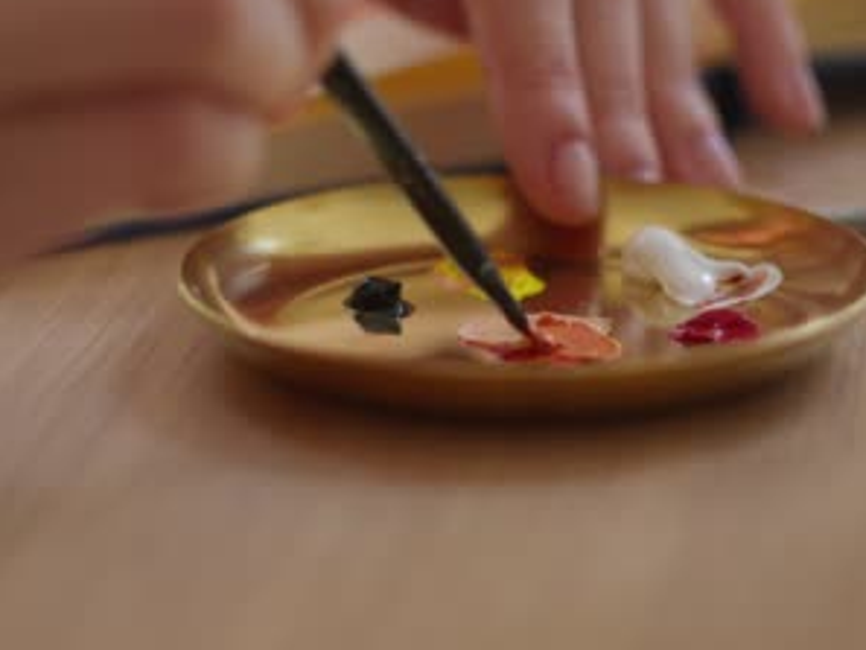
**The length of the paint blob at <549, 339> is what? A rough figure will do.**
3 cm

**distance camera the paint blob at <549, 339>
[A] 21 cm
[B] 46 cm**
[B]

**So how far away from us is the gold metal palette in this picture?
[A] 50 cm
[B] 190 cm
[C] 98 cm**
[A]

